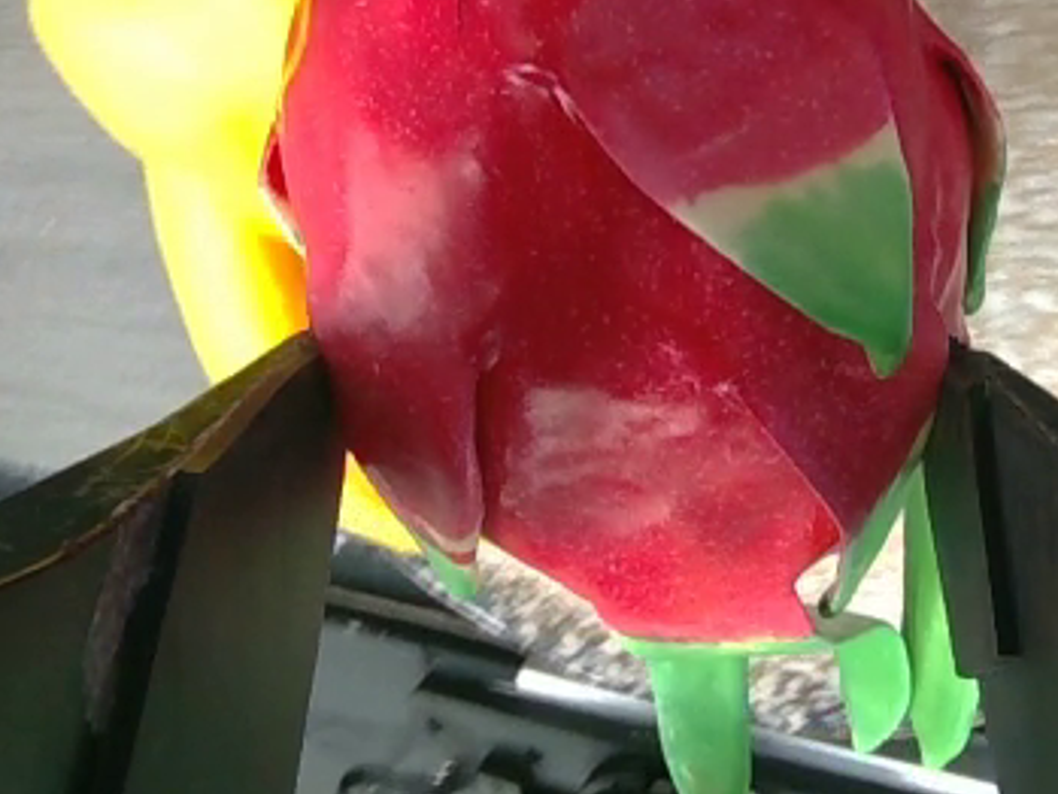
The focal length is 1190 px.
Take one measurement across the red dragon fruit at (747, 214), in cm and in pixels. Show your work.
Actual size ≈ 8.2 cm
Opposite edges: (375, 477), (964, 62)
Size in pixels = √((964 − 375)² + (477 − 62)²) = 721 px
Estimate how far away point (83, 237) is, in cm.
38.8
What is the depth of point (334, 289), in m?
0.126
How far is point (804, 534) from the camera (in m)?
0.125
